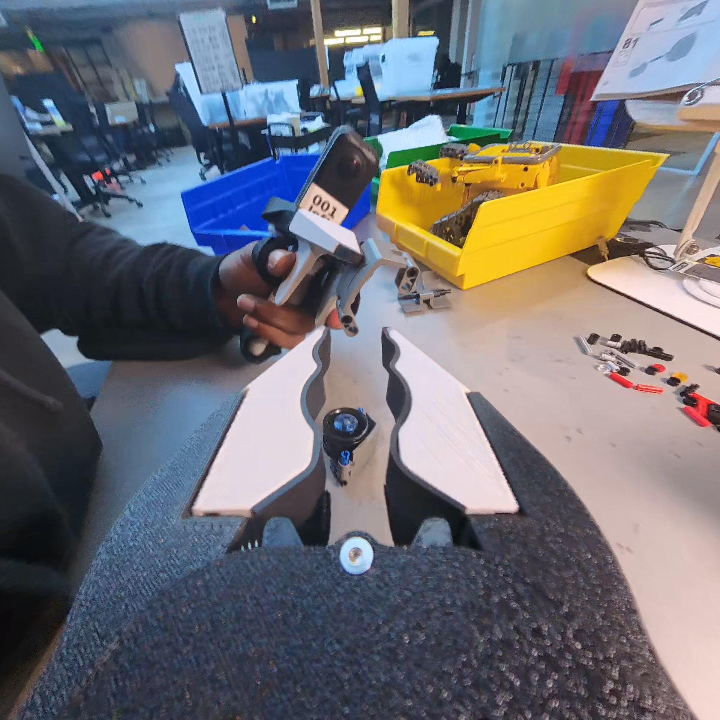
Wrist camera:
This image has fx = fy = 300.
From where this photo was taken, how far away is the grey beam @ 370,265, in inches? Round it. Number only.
6
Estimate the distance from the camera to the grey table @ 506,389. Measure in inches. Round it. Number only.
10
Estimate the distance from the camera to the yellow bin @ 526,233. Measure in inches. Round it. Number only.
14
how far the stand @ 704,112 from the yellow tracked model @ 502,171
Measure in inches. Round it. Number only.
6
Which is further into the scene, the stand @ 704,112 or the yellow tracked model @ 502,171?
yellow tracked model
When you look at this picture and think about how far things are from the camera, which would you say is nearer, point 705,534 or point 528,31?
point 705,534
